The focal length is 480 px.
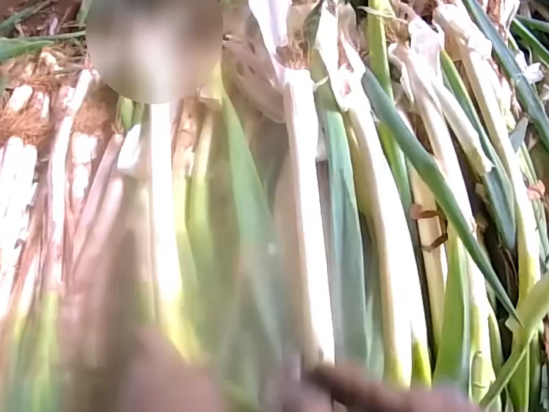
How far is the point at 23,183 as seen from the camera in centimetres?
52.3

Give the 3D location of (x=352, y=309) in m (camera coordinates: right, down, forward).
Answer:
(0.071, 0.091, 0.415)

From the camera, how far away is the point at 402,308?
40.9 centimetres

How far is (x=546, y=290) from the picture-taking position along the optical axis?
379 millimetres

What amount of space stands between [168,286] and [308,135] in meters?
0.20

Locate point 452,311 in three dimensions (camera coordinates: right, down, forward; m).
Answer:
(0.176, 0.096, 0.436)

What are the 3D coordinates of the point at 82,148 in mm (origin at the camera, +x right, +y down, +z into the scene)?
(-223, -76, 531)

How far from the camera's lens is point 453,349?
0.43 meters

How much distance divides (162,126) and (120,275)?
0.16m

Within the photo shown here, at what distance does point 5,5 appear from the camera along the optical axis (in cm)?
144.9

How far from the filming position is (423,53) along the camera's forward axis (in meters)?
0.48

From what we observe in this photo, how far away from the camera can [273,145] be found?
48.6 cm

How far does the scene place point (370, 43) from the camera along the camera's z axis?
512 mm

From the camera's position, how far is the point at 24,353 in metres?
0.46
